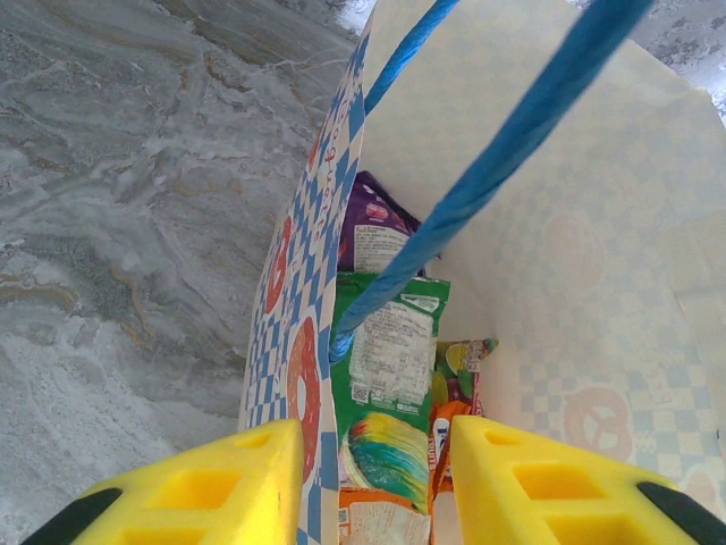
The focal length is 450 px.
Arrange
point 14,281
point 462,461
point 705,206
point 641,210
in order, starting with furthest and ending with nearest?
point 14,281 → point 641,210 → point 705,206 → point 462,461

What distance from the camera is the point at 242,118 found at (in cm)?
42.3

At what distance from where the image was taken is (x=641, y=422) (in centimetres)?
26.2

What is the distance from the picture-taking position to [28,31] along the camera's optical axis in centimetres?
36.4

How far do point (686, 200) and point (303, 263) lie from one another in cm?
21.2

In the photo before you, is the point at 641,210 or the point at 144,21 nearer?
the point at 641,210

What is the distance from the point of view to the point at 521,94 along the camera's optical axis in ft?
0.790

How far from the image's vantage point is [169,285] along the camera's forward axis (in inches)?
13.78

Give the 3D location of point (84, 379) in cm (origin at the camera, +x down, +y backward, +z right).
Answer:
(7.4, -30.8, -19.9)

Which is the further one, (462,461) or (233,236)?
(233,236)

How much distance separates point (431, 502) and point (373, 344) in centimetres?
11.3

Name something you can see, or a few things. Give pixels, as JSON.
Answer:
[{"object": "blue cord handle", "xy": [477, 170]}]

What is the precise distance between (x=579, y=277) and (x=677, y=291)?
61 millimetres

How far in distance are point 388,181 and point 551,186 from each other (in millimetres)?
120

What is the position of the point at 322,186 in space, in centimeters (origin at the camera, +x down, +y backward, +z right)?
(-3.0, -15.6, -1.6)

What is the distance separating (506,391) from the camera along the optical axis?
35.3cm

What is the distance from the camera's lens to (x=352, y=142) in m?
0.129

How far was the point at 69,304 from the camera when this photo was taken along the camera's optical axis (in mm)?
318
